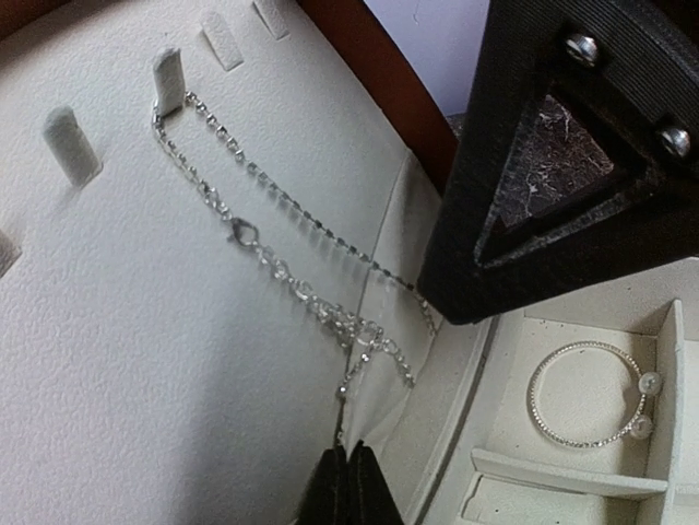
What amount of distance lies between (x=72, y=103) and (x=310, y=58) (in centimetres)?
8.0

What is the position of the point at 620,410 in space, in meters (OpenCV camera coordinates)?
(0.120, 0.063, 0.120)

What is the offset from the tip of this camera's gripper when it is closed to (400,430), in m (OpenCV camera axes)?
(0.017, -0.001, 0.019)

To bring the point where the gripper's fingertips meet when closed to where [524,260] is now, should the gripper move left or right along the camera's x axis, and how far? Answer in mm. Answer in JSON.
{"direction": "right", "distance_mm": 35}

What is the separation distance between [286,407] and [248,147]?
0.069 metres

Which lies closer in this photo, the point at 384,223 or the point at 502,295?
the point at 502,295

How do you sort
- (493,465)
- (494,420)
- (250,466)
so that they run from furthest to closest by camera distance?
(494,420) > (493,465) > (250,466)

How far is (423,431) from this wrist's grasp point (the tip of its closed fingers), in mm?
30

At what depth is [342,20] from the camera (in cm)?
11.5

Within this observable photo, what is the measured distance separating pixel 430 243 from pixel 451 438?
67 mm

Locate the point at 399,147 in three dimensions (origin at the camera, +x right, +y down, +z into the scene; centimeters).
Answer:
(2.4, -4.6, 14.3)

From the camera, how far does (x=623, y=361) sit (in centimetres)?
13.6

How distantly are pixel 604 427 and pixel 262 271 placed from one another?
149mm

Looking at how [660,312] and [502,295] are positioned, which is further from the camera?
[660,312]

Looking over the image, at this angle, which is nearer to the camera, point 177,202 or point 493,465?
point 177,202

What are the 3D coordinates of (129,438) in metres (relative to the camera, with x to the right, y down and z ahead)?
(-0.045, 0.037, 0.066)

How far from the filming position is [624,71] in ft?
0.141

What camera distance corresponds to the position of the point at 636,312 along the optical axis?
13.6 centimetres

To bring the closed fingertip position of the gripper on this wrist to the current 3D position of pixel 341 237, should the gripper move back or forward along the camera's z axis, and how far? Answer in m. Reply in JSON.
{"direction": "forward", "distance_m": 0.021}

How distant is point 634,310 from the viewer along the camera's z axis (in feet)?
0.446

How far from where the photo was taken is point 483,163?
6.6cm

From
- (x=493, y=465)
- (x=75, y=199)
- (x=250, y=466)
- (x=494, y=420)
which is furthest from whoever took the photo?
(x=494, y=420)

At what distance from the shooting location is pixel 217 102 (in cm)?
9.0

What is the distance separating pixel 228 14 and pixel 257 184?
55 mm

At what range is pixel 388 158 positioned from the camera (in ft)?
0.451

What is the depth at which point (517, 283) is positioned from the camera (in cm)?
7.3

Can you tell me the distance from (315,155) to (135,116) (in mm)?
55
